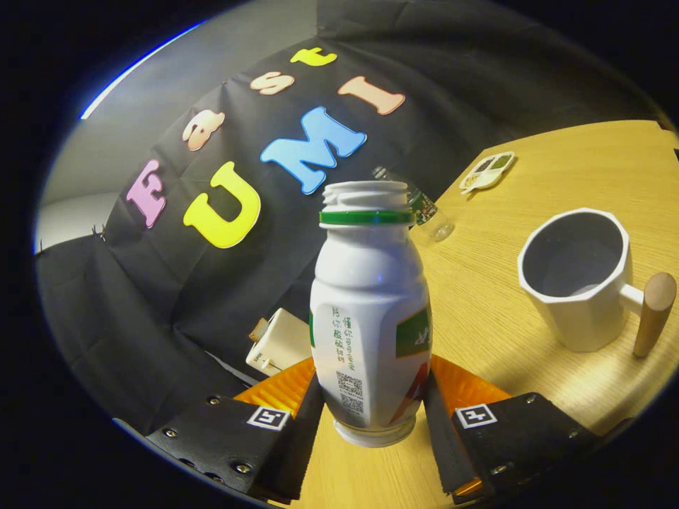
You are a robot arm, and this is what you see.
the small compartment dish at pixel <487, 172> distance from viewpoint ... 52.1 cm.
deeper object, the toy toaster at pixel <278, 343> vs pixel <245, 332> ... Pixel <245, 332>.
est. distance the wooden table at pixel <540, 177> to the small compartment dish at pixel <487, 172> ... 22.7 cm.
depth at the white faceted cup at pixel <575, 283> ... 12.4 cm.
